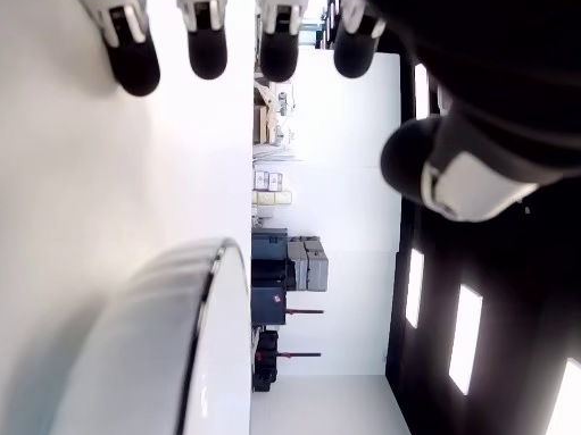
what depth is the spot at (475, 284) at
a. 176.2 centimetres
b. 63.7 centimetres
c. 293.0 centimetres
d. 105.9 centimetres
c. 293.0 centimetres
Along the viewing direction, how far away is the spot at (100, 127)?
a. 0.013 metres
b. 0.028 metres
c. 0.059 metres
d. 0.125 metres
d. 0.125 metres
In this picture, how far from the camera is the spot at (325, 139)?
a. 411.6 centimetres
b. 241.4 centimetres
a. 411.6 centimetres
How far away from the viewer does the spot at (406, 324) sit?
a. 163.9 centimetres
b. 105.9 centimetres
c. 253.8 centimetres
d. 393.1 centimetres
d. 393.1 centimetres
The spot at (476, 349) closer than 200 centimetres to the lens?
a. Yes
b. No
b. No
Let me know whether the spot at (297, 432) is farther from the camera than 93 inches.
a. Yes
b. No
a. Yes
